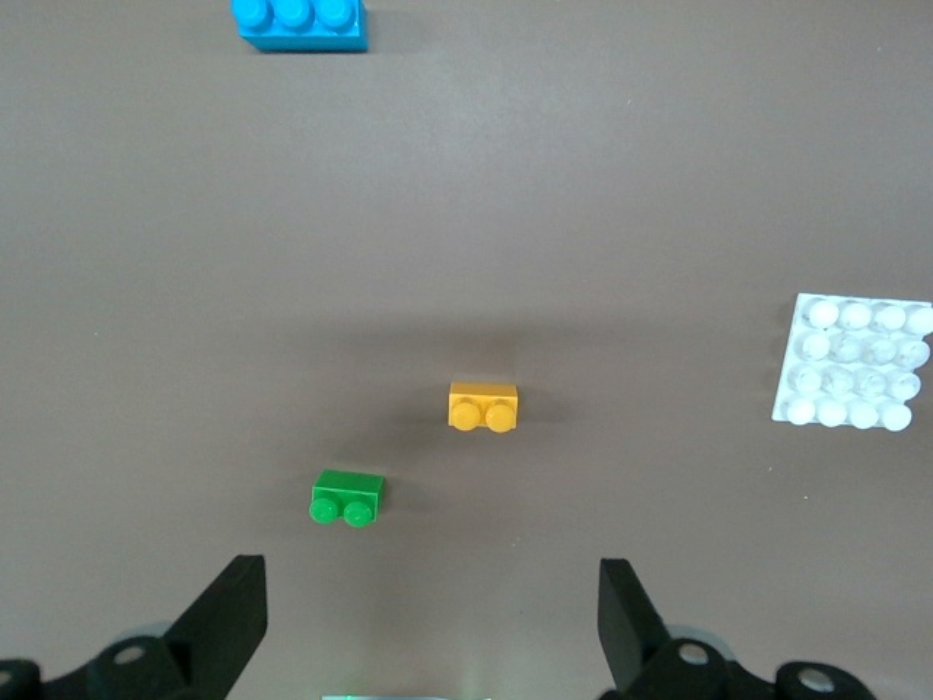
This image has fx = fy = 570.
**Along the horizontal axis, is the green brick located at (x=341, y=495) to the left of the gripper? Return a boolean.**
true

**Toward the green brick located at (x=341, y=495), how far does the yellow block located at (x=474, y=404) need to go in each camera direction: left/right, up/down, forward/back?**
left by 126 mm, down by 88 mm, forward by 29 mm

